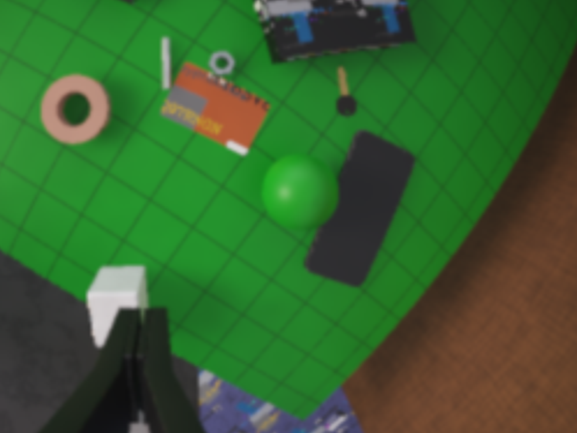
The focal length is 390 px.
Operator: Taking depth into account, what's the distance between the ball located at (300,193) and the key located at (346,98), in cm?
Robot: 11.9 cm
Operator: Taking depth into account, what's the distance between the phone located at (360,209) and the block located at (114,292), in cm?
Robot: 24.5 cm
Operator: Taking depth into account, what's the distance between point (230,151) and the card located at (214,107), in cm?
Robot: 4.3 cm
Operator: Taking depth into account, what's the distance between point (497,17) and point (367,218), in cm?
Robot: 29.8 cm
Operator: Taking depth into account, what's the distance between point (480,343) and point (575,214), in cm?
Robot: 25.1 cm
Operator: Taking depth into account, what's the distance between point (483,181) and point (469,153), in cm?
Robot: 4.0 cm
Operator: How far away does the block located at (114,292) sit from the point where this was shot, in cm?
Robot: 29.6 cm
